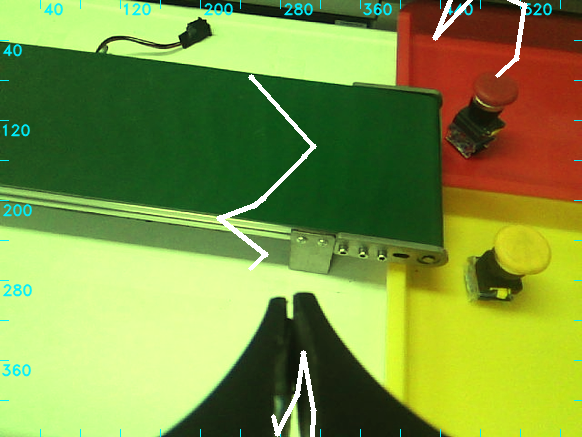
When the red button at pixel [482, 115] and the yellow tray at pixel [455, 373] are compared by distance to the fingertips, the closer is the yellow tray.
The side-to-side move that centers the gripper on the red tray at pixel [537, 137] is 0.252 m right.
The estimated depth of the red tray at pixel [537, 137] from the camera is 0.457 m.
